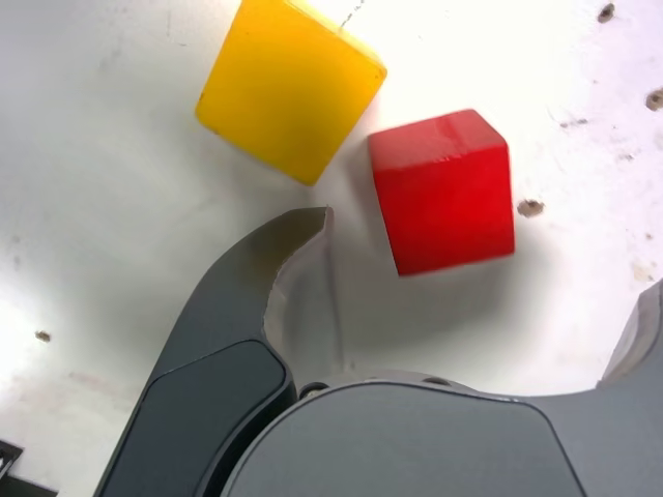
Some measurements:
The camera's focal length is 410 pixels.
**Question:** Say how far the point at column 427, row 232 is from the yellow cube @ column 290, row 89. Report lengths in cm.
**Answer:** 5.8cm

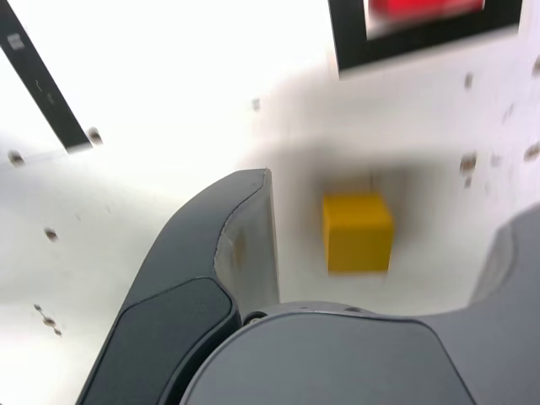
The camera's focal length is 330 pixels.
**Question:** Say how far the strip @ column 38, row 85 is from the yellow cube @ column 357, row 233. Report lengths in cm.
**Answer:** 21.9cm

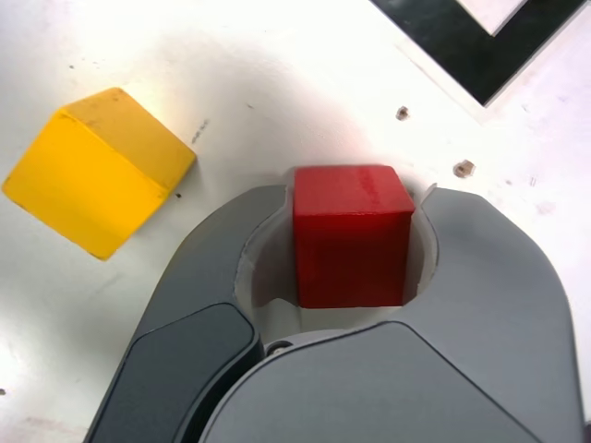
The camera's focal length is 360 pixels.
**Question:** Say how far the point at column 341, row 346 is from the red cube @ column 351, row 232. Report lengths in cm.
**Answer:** 5.7cm

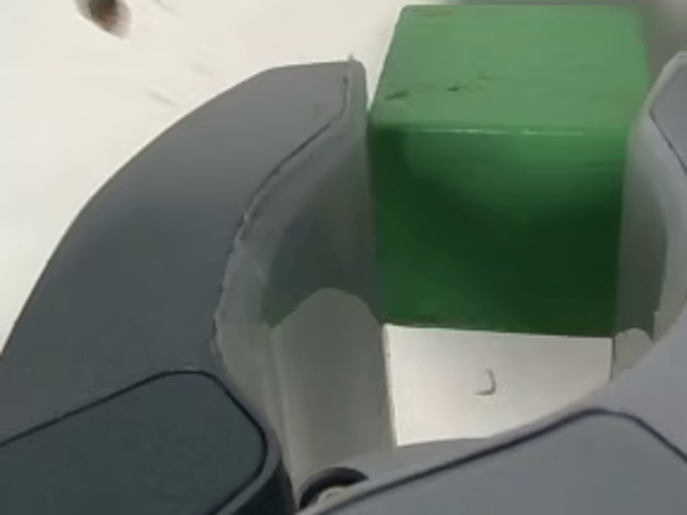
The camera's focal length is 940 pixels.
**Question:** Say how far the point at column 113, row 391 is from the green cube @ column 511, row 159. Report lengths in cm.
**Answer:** 5.8cm

